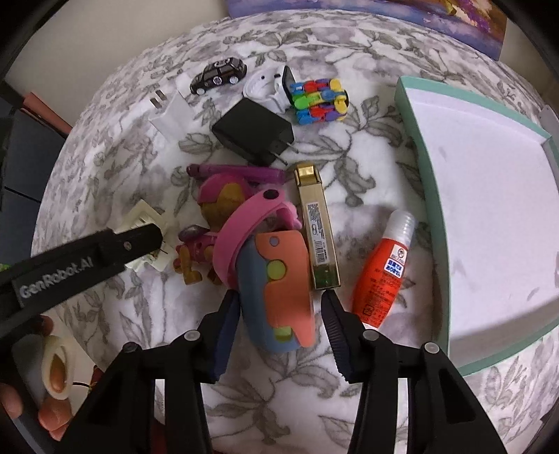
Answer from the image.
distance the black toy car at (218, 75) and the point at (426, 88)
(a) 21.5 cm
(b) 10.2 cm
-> a
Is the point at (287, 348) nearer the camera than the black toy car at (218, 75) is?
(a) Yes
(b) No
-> a
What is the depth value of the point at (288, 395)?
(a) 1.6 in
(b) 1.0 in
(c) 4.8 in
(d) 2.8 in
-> c
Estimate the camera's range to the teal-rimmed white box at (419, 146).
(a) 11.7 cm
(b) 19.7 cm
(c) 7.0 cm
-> a
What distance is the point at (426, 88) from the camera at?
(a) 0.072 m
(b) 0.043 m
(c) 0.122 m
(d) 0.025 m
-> c
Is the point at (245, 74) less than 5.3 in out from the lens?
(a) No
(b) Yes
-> a
